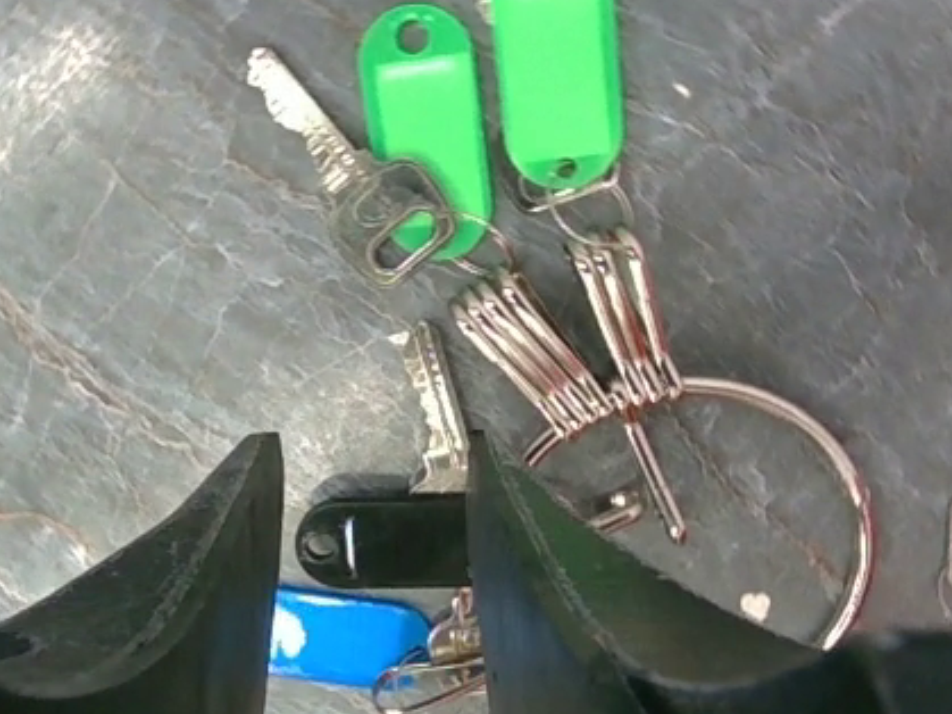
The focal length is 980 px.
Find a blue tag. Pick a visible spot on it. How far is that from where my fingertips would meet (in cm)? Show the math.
Where the fingertips would meet: at (373, 457), depth ≈ 14.9 cm
Blue tag: at (346, 635), depth ≈ 22.3 cm
Ahead = object depth − fingertip depth = 22.3 − 14.9 = 7.4 cm
Right of the fingertips ≈ -0.7 cm
Down from the fingertips ≈ 4.9 cm
Straight-line distance = √(ahead² + right² + down²) = √(7.4² + (-0.7)² + 4.9²) = 8.9 cm
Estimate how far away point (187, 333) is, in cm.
20.9
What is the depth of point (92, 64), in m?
0.194
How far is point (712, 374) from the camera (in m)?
0.200
